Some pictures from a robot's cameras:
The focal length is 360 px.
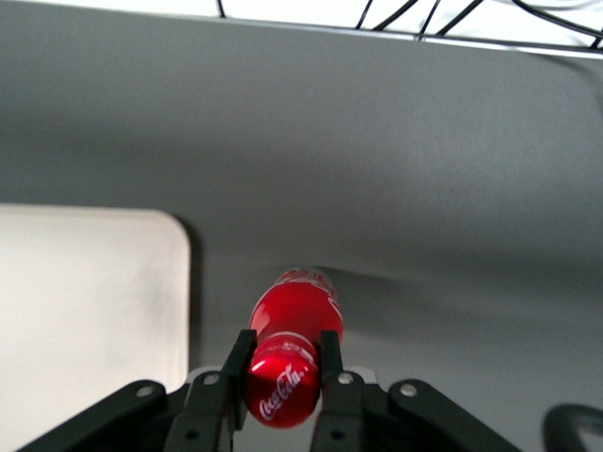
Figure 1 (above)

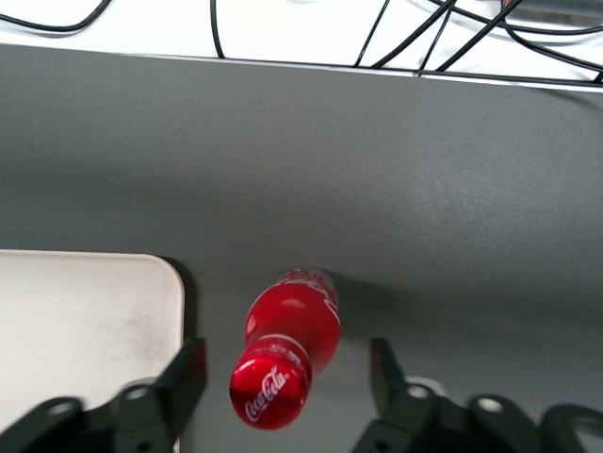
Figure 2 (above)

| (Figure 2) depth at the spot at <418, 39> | 29.6 cm |
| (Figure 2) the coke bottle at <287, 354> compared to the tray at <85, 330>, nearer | the coke bottle |
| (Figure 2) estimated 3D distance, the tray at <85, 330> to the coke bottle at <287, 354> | 25.1 cm |
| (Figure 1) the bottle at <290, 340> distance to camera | 12.7 cm |
